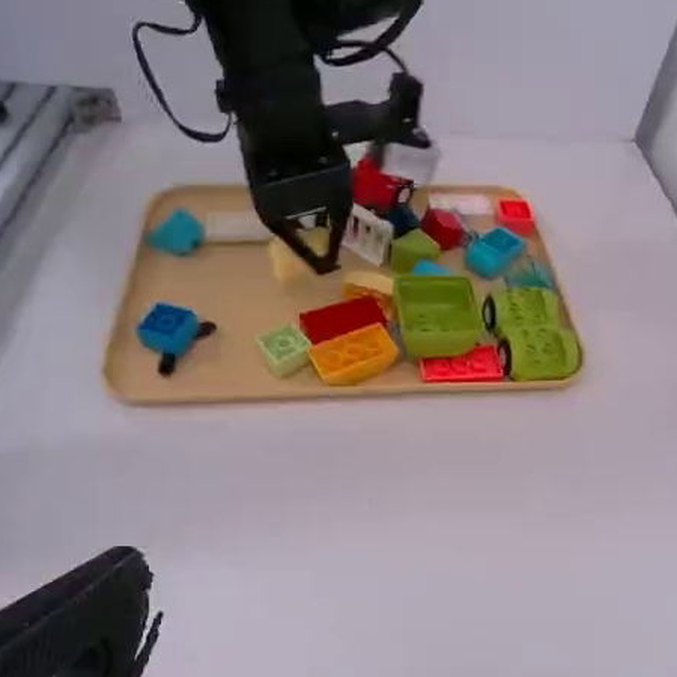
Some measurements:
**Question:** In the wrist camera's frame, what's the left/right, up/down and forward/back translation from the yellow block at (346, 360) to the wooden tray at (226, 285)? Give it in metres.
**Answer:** 0.115 m to the left, 0.066 m up, 0.067 m forward

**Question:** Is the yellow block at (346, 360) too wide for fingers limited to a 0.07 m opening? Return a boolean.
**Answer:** False

